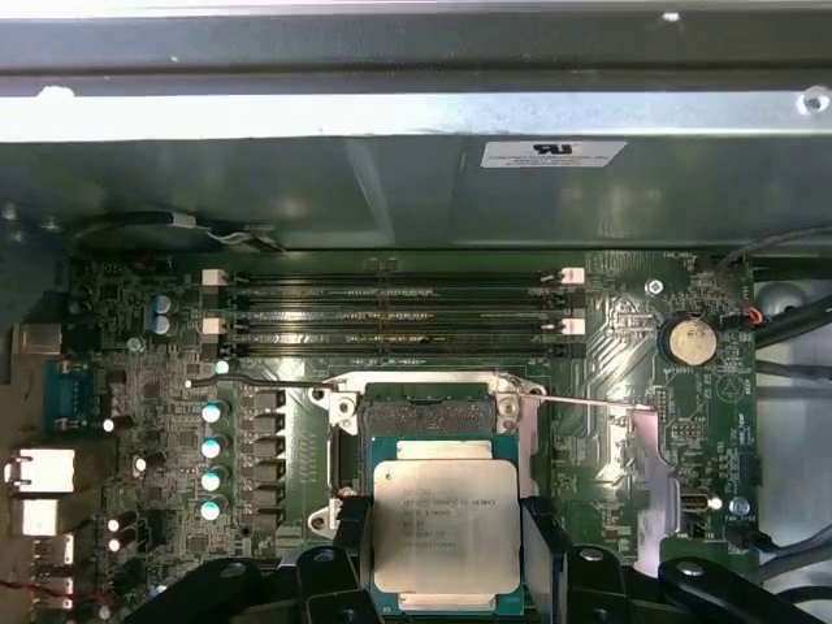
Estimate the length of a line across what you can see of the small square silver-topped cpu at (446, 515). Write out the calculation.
Physical size ≈ 3.8 cm
Opposite edges: (446, 460), (446, 593)
Size in pixels = 593 - 460 = 133 px
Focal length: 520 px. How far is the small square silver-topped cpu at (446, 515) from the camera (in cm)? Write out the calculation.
Depth = focal length * physical size / size in pixels = 520 * 3.8 / 133 = 14.9 cm
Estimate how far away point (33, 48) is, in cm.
7.9
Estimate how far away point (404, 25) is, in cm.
7.8
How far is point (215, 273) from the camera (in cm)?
21.1
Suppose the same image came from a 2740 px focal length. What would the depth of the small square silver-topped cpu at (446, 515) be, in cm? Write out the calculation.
Depth = focal length * physical size / size in pixels = 2740 * 3.8 / 133 = 78.3 cm
